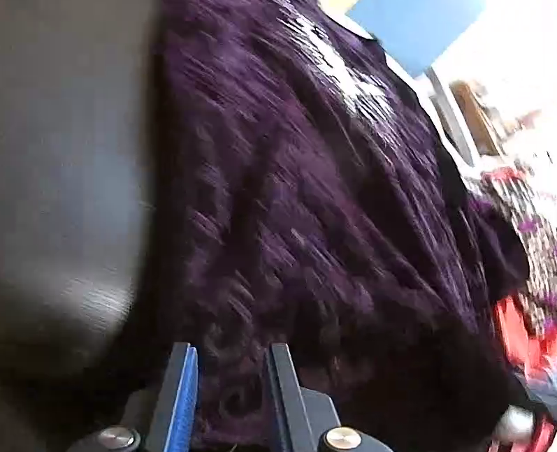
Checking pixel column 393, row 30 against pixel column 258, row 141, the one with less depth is pixel column 258, row 141.
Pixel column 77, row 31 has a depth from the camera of 22.5 cm.
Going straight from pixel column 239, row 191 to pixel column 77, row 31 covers 14.4 cm.
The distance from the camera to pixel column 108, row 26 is 24.7 cm.
